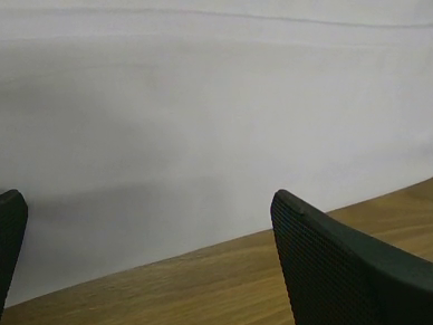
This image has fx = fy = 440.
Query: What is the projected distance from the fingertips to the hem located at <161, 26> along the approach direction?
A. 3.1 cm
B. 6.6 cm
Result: B.
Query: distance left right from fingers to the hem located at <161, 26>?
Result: 0.5 cm right
